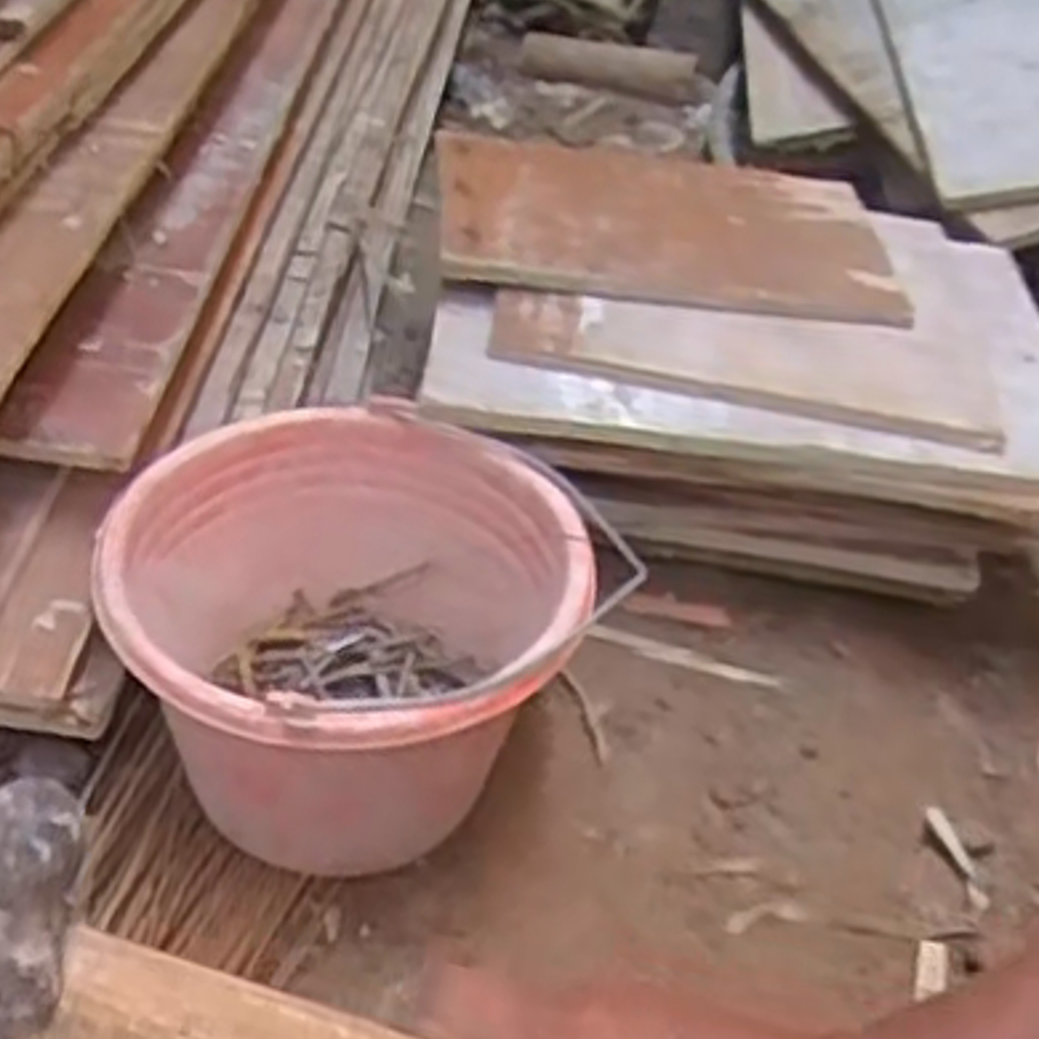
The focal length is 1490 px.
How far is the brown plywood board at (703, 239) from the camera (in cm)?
104.5
